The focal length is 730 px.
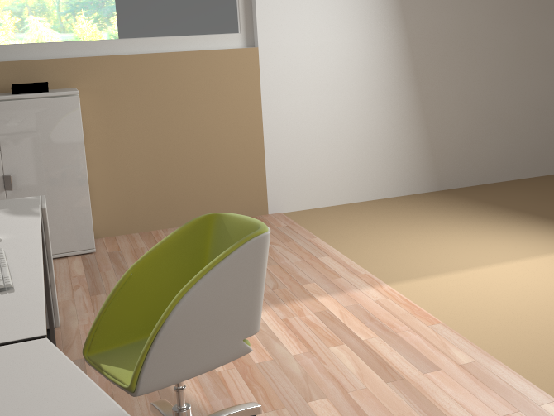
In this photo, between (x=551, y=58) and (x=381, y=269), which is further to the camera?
(x=551, y=58)

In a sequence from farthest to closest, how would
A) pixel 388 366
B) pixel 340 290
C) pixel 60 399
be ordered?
pixel 340 290 > pixel 388 366 > pixel 60 399

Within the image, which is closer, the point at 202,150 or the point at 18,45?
the point at 18,45

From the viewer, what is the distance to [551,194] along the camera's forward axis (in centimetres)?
582

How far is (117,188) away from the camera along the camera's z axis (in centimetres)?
536

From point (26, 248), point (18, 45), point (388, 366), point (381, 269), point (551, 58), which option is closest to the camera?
point (26, 248)

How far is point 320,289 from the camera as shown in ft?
13.3

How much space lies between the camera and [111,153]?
530 cm

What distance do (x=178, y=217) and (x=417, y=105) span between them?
2170mm

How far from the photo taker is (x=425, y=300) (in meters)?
3.80

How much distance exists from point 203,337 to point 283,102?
11.8 feet

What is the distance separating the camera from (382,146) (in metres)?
5.95

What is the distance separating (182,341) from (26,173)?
3000mm

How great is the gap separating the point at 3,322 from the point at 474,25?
16.4 ft

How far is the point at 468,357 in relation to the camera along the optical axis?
313cm

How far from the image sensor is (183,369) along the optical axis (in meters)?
2.19

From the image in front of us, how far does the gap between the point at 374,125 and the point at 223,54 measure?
1.37 metres

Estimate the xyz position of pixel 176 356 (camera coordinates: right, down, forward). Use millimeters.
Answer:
(-288, 425, 2167)

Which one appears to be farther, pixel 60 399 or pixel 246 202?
pixel 246 202

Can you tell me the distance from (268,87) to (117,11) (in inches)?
48.3

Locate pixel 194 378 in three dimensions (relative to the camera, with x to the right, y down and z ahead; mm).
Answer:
(-341, 710, 3145)

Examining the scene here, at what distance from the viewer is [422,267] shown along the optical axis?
431 cm

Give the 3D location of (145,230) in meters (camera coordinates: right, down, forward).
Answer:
(-0.97, 0.16, 5.49)
